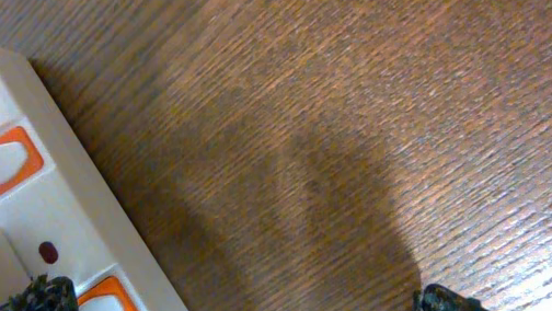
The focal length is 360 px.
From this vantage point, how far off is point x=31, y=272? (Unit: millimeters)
It's about 95 millimeters away.
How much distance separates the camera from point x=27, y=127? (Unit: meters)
The camera is 0.103 meters from point x=27, y=127.
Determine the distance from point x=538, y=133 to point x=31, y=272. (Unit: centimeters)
14.2 centimeters
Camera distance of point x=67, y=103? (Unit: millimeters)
124 millimeters from the camera.
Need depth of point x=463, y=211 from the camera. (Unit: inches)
Approximately 3.9 inches.
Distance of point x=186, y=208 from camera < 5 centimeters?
No.
